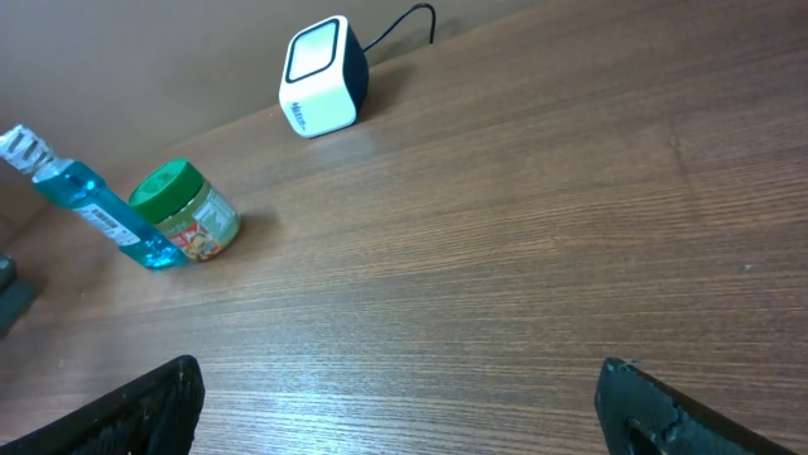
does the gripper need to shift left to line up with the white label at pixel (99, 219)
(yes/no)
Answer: Yes
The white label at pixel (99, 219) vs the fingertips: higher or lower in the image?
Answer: Higher
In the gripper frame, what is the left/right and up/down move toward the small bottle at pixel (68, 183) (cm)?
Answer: Left by 30.1 cm / down by 4.6 cm
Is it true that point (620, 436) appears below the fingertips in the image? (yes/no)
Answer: Yes
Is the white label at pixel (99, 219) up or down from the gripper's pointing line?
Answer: Down
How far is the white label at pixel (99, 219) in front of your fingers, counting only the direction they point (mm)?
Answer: About 288 mm
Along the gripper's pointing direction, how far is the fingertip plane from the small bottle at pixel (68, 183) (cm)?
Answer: About 27.5 cm
